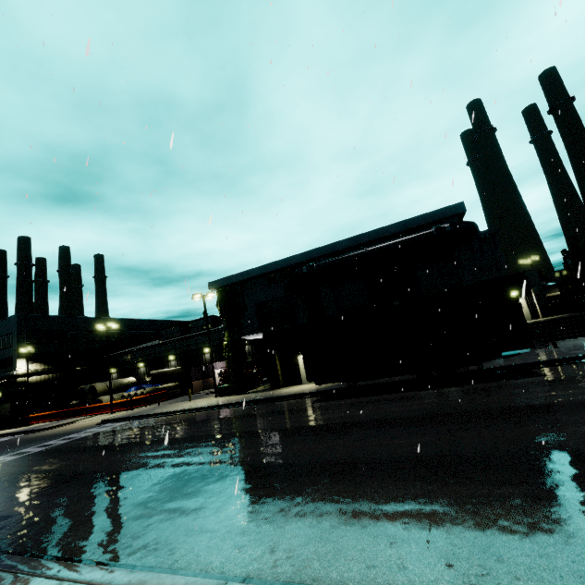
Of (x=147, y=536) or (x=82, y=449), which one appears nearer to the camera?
(x=147, y=536)

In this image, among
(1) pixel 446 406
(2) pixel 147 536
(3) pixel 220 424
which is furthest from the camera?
(3) pixel 220 424

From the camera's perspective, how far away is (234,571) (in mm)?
4332

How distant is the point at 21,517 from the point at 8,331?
154ft

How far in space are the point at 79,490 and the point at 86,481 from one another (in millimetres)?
925

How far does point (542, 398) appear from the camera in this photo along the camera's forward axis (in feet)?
32.0

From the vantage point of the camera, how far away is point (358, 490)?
604 centimetres

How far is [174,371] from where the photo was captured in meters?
39.3

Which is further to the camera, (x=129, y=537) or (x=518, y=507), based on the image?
(x=129, y=537)

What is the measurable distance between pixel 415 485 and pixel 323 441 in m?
4.19

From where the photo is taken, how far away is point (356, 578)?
3.80 metres

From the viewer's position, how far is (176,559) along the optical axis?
4.87 metres

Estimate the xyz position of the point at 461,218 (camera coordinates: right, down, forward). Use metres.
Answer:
(12.38, -5.35, 21.77)

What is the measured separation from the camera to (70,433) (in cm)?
2337

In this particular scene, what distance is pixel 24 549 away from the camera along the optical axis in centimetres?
616

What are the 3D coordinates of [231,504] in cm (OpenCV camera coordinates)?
(-134, 466, 646)

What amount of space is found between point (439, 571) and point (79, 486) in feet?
36.3

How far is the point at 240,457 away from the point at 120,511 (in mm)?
3494

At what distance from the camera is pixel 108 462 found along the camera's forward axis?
39.6ft

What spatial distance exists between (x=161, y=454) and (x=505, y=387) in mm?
14213

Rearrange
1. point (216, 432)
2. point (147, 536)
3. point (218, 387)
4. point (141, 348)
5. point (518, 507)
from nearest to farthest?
1. point (518, 507)
2. point (147, 536)
3. point (216, 432)
4. point (218, 387)
5. point (141, 348)

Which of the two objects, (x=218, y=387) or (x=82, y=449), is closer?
(x=82, y=449)

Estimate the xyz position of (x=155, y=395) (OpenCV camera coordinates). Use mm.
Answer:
(-16129, 12182, 34668)
